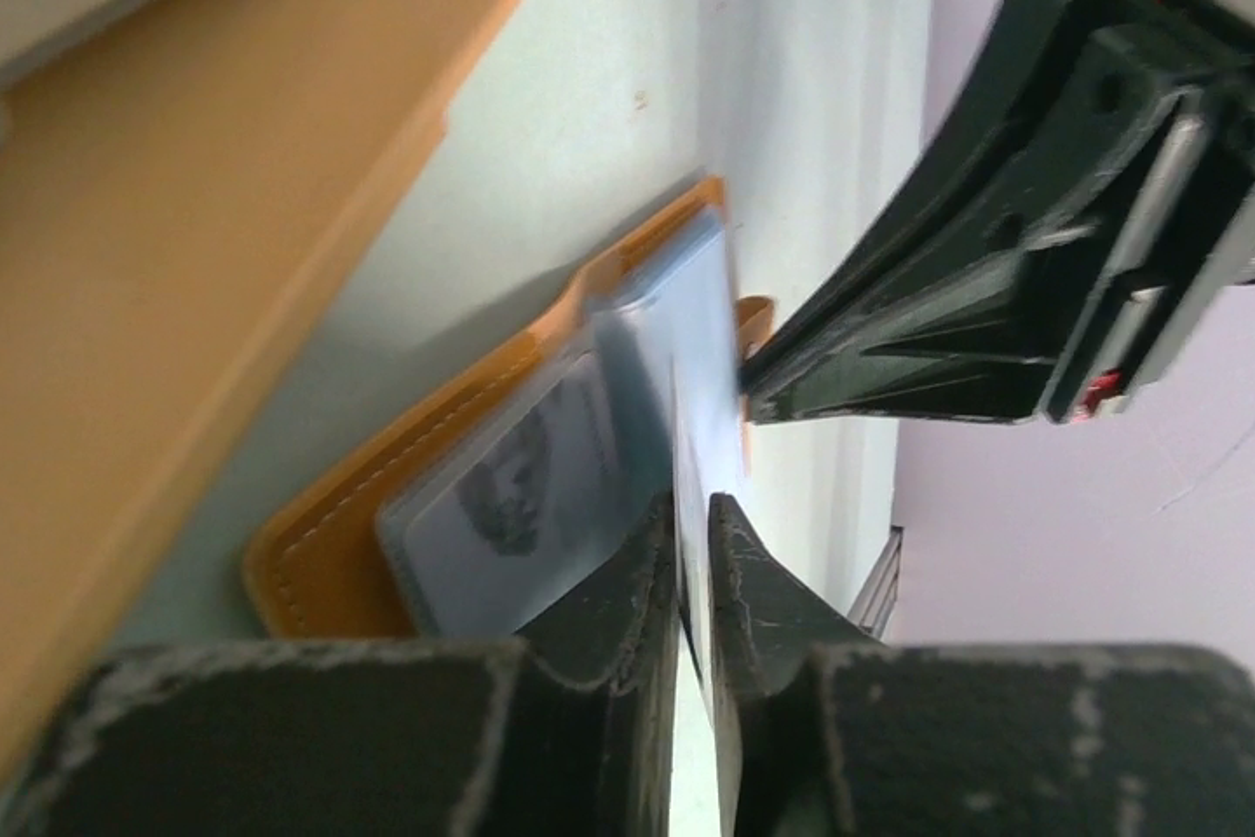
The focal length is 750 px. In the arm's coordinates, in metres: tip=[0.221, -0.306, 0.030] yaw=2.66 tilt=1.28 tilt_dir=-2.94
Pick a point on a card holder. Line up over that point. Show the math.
Card holder: at (319, 579)
Where the gripper would land: (576, 495)
Error right in the image ~ -0.069 m
Error up in the image ~ 0.011 m (measured in the arm's xy plane; from this camera angle, the point appears below the landing spot)
Image right, in the arm's axes = (cos(yaw), sin(yaw)) = (cos(2.66), sin(2.66)) = (-0.886, 0.463)
Image up, in the arm's axes = (-sin(yaw), cos(yaw)) = (-0.463, -0.886)
Move = error right * image right + error up * image up = -0.069 * (-0.886, 0.463) + 0.011 * (-0.463, -0.886) = (0.056, -0.042) m
Target = tip + move = (0.221, -0.306) + (0.056, -0.042) = (0.277, -0.348) m
Distance to move = sqrt(0.056**2 + (-0.042)**2) = 0.070 m
Lined up already (within 0.02 m)? 0.070 >= 0.02, so no
